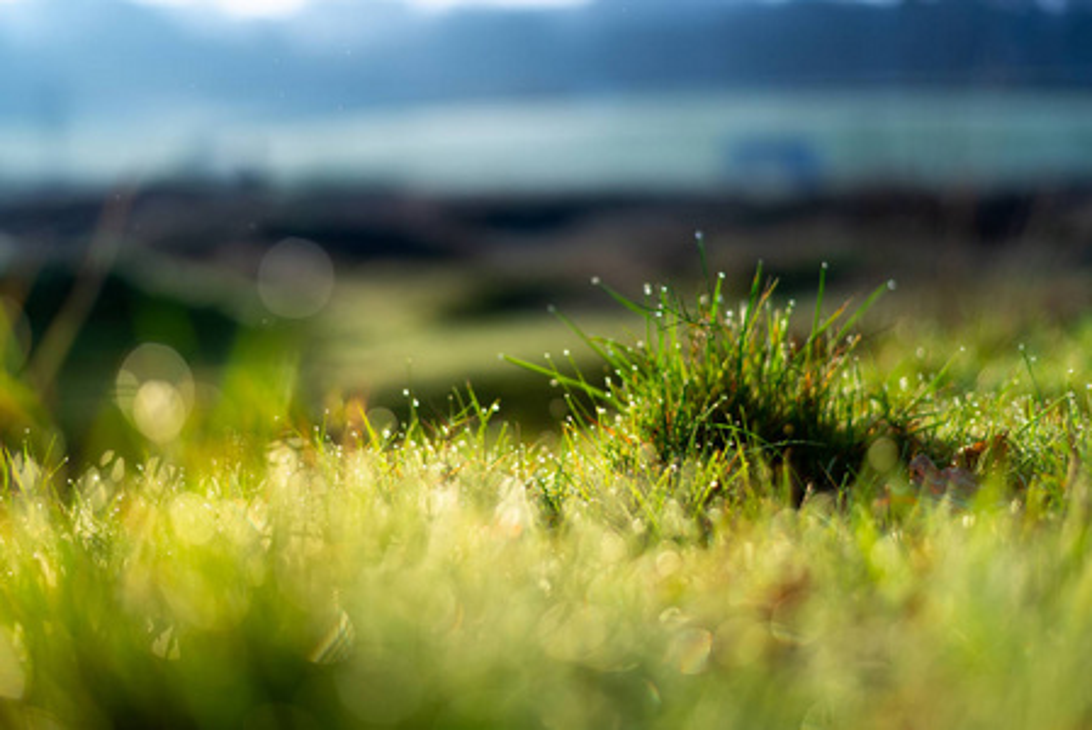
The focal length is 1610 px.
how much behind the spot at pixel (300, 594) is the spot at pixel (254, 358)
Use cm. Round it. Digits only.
12

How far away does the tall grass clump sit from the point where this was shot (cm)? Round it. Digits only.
75

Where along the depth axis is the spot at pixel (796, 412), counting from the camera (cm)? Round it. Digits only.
75

